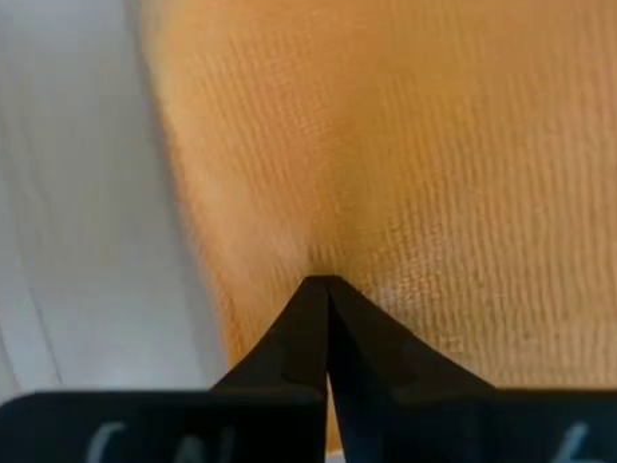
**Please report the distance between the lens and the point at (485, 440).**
It's about 3.8 cm away.

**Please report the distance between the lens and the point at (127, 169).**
It's about 10.1 cm away.

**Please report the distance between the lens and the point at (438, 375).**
It's about 6.1 cm away.

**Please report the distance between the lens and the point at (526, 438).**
It's about 3.5 cm away.

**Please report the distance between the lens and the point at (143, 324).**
It's about 11.5 cm away.

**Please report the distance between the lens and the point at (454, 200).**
It's about 10.0 cm away.

